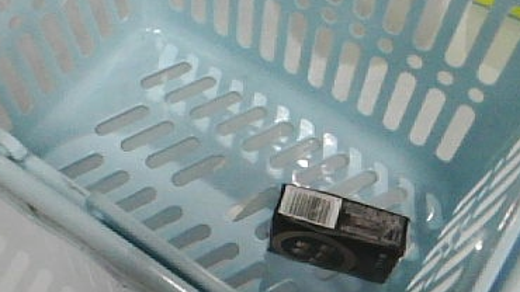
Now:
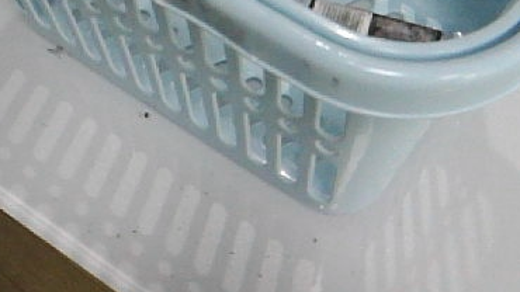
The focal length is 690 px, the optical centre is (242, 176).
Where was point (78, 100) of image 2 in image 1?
[57, 267]
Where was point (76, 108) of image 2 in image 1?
[55, 277]
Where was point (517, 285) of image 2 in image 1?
out of view
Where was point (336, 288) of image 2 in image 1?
out of view
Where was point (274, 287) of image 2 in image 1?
out of view
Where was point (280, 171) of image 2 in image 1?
out of view
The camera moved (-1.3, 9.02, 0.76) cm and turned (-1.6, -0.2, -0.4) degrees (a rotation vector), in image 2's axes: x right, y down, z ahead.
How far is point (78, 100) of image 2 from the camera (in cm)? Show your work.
Match in image 1: (57, 267)
Lens distortion: small
With the camera's turn undone = (57, 267) rotated by (1.6, 0.2, 0.4) degrees = (60, 246)
Shift in y = 246 - 100 = 146 px
Pixels from centre = 246 - 176 = 70 px
Depth = (focal length * move down - pixels from centre * move ahead) / shift = (690 * 9.02 - 70 * 0.76) / 146 = (6223.8 - 53.2) / 146 = 6170.6 / 146 = 42.3 cm
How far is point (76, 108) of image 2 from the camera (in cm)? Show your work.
Match in image 1: (55, 277)
Lens distortion: small
With the camera's turn undone = (55, 277) rotated by (1.6, 0.2, 0.4) degrees = (58, 256)
Shift in y = 256 - 108 = 148 px
Pixels from centre = 256 - 176 = 80 px
Depth = (focal length * move down - pixels from centre * move ahead) / shift = (690 * 9.02 - 80 * 0.76) / 148 = (6223.8 - 60.8) / 148 = 6163 / 148 = 41.6 cm
